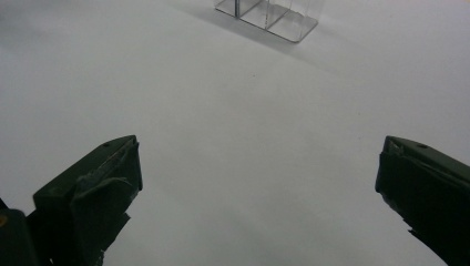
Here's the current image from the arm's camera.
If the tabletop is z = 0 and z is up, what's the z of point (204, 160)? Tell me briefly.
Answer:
Point (204, 160) is 0 mm above the tabletop.
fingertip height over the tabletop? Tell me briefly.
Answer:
The tool tip's height over the tabletop is 80 mm.
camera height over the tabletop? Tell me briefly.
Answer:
The lens's height over the tabletop is 178 mm.
